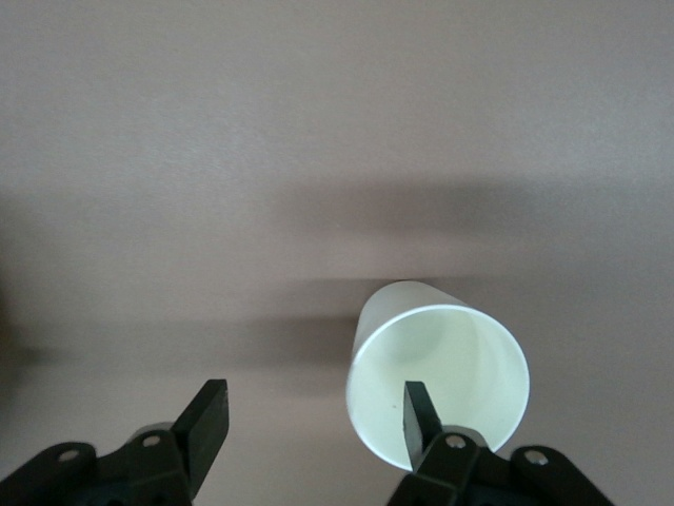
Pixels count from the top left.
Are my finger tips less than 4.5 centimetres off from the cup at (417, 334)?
No
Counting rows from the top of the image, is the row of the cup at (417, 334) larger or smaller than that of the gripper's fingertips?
Smaller
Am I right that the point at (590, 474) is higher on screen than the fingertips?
No
